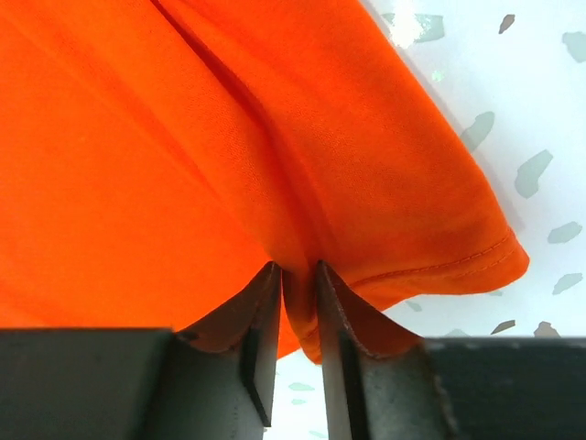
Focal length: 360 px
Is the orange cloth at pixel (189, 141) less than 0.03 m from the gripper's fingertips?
no

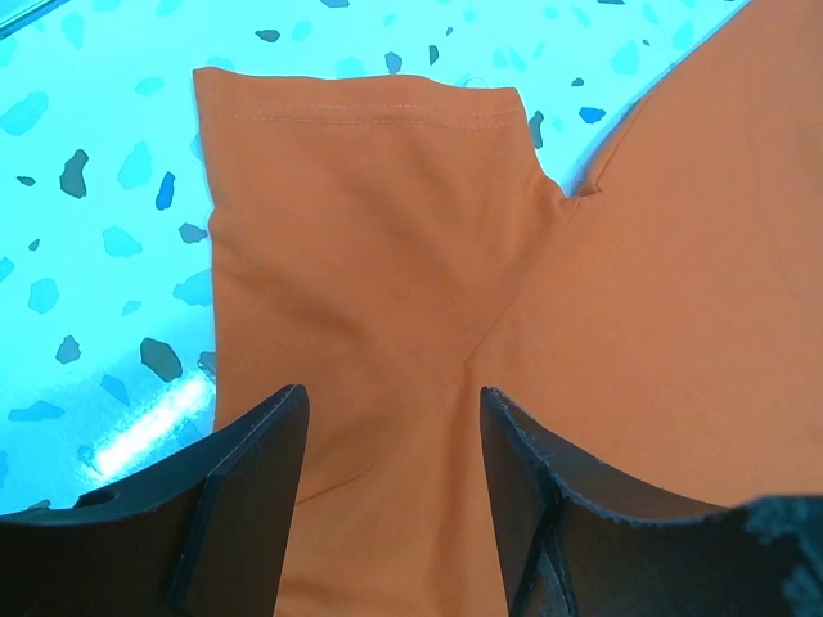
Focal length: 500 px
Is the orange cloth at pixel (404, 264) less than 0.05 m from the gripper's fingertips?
no

